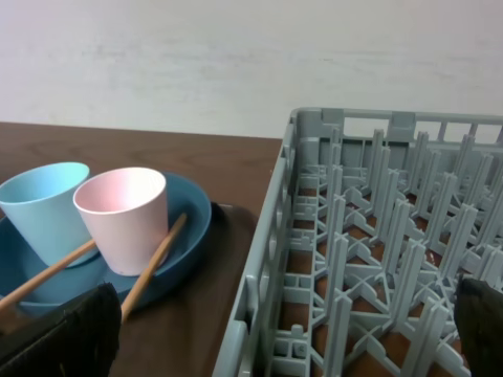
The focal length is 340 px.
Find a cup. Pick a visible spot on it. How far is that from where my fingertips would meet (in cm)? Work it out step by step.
Where the fingertips would meet: pixel (279, 311), depth ≈ 9.5 cm
Cup: pixel (121, 198), depth ≈ 32.3 cm
Forward = object depth - fingertip depth = 32.3 - 9.5 = 22.8 cm
Right of the fingertips ≈ -15.1 cm
Down from the fingertips ≈ -2.4 cm
Distance = √(forward² + right² + down²) = √(22.8² + (-15.1)² + (-2.4)²) = 27.5 cm
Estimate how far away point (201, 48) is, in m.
0.57
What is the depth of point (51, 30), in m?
0.59
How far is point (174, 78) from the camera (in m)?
0.60
